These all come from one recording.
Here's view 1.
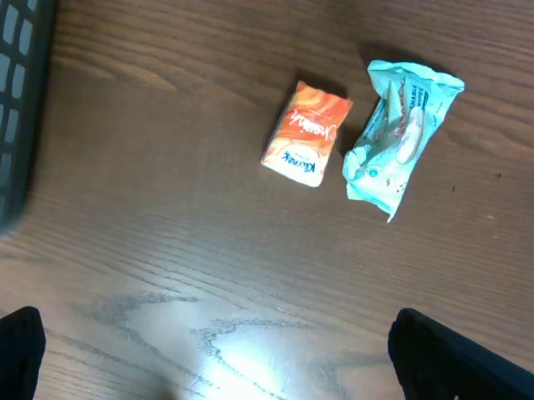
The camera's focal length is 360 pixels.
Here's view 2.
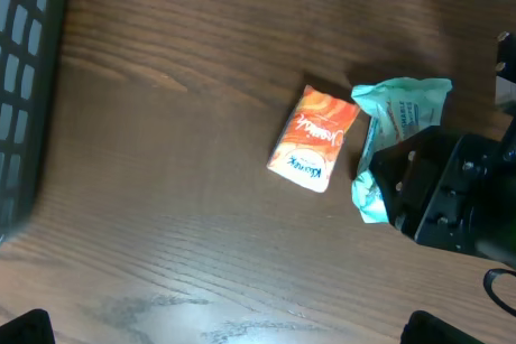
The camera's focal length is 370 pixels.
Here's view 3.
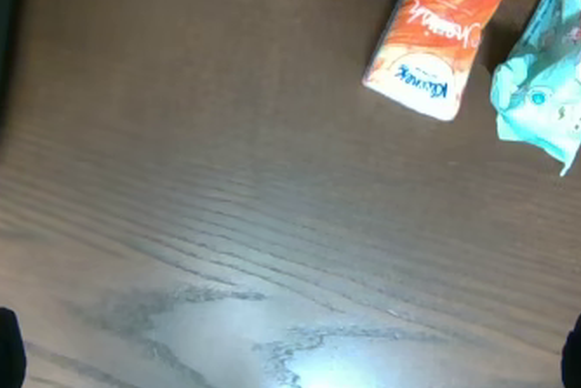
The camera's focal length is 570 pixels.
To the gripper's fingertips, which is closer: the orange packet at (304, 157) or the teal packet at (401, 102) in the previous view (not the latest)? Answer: the orange packet
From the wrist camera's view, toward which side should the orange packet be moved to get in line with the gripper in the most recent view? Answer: left
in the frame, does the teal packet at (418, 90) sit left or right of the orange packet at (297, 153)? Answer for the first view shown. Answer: right
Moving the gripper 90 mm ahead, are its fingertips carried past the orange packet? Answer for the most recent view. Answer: nope
